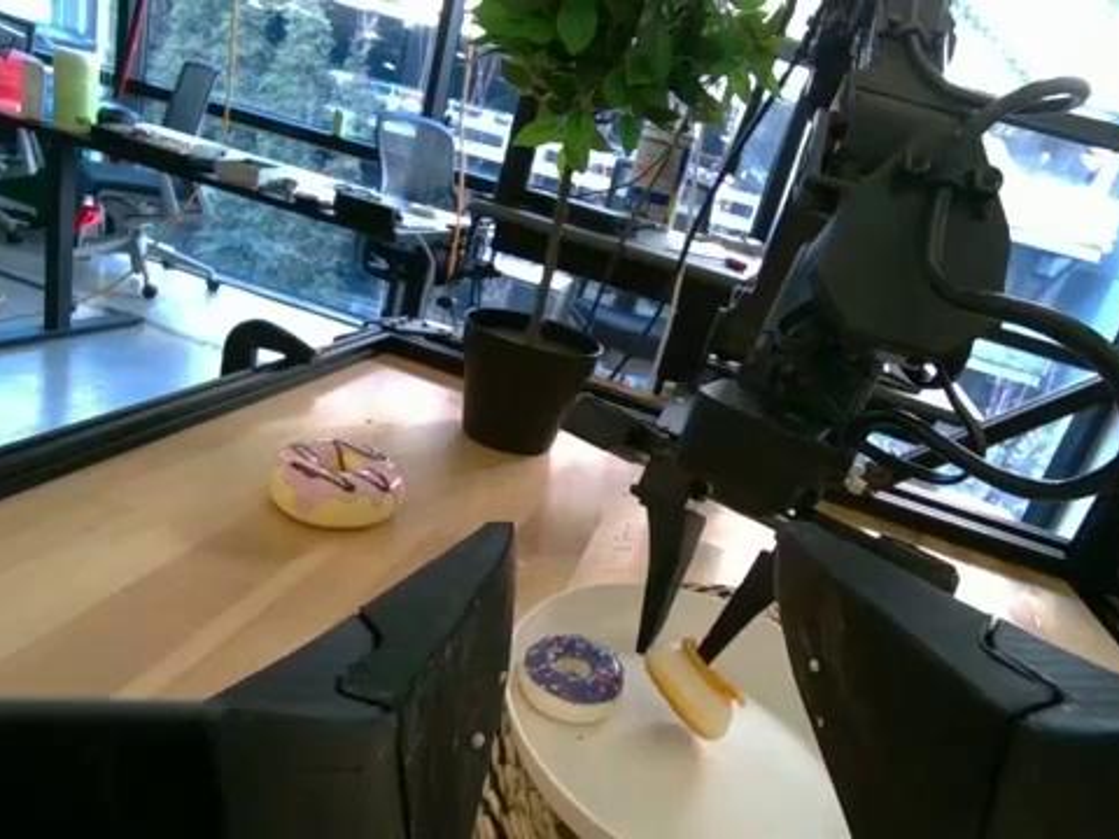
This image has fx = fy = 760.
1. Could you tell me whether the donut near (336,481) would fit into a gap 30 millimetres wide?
no
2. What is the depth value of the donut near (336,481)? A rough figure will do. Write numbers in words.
four hundred thirty-two millimetres
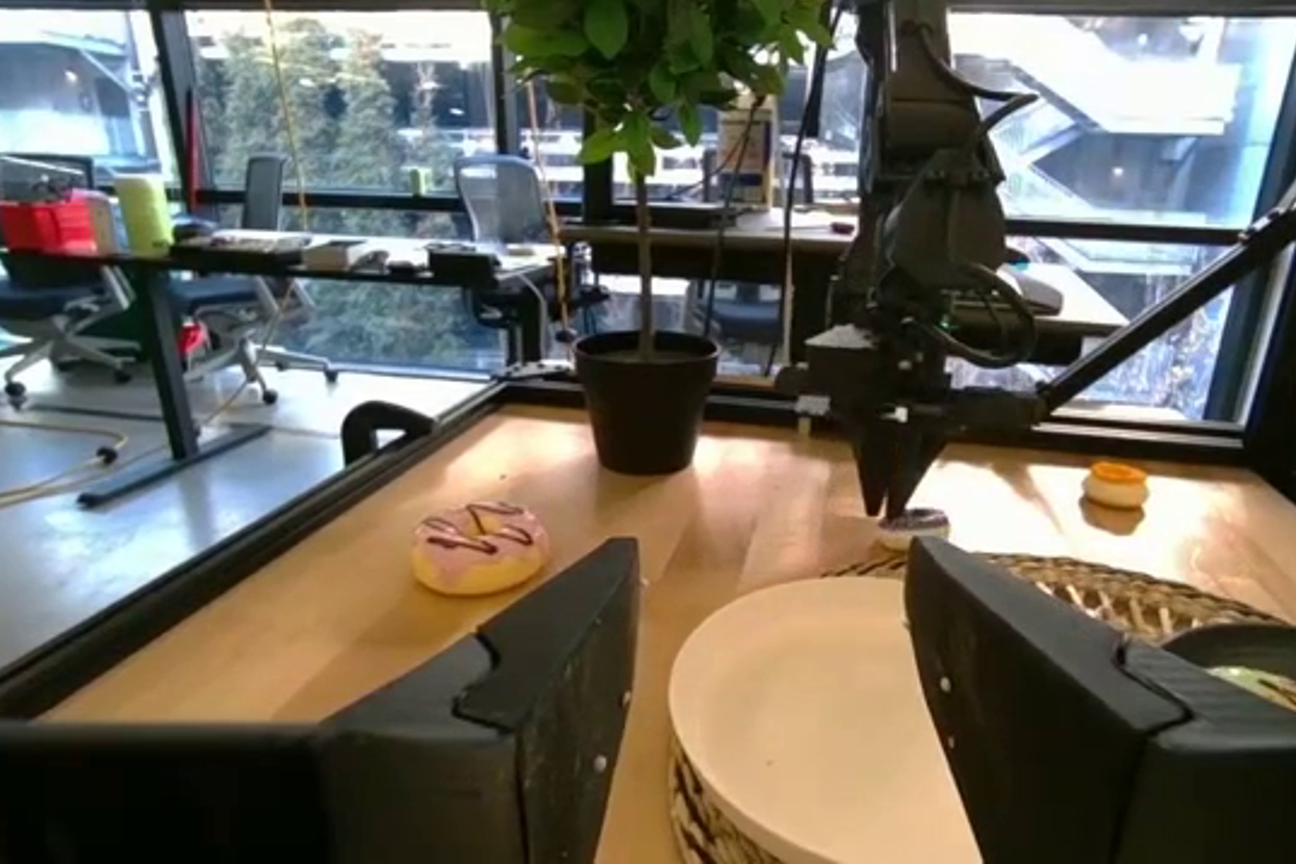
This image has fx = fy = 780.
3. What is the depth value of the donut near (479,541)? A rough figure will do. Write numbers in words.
four hundred thirty-eight millimetres
